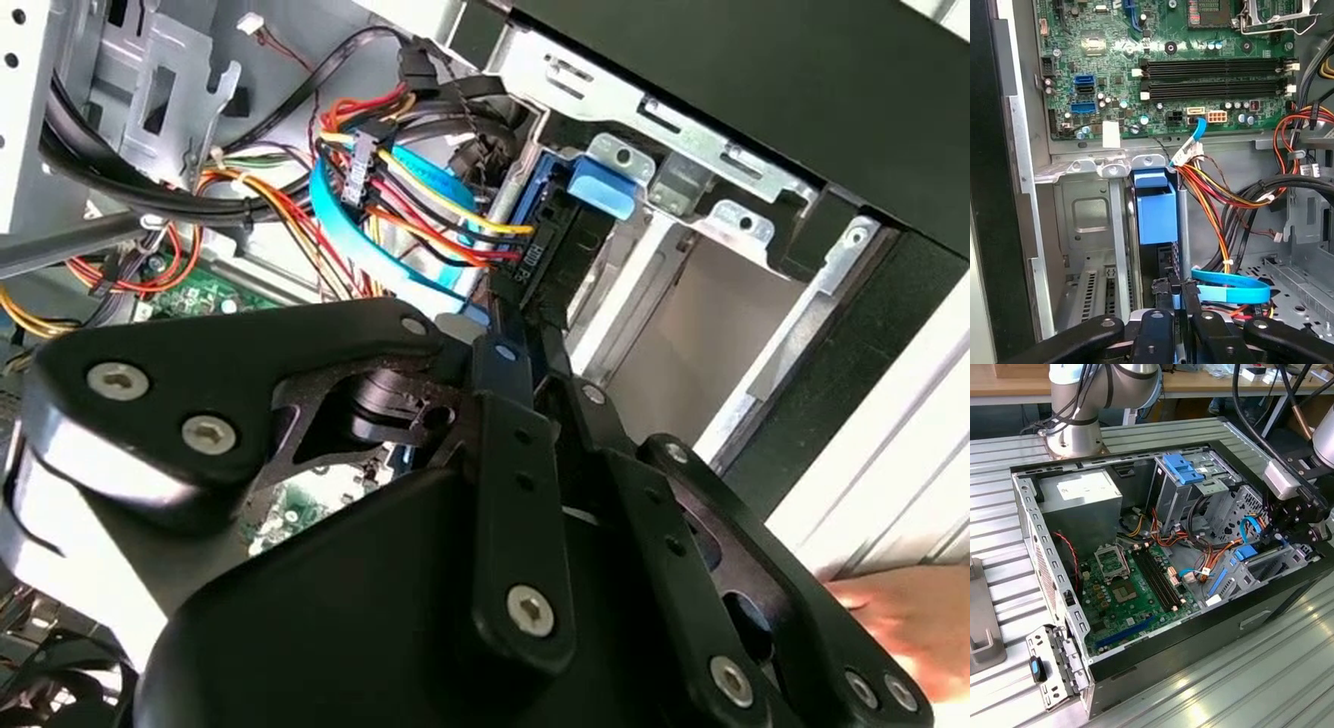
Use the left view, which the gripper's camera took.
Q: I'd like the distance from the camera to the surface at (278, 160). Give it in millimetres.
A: About 288 millimetres.
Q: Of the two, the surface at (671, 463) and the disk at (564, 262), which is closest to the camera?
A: The surface at (671, 463) sits closer.
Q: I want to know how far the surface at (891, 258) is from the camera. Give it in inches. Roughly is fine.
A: That's 6 inches.
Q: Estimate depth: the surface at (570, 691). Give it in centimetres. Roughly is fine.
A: 6 centimetres or so.
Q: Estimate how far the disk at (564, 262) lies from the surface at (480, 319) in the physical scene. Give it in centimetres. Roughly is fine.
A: I'd say 3 centimetres.
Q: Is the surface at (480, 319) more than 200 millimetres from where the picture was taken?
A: no
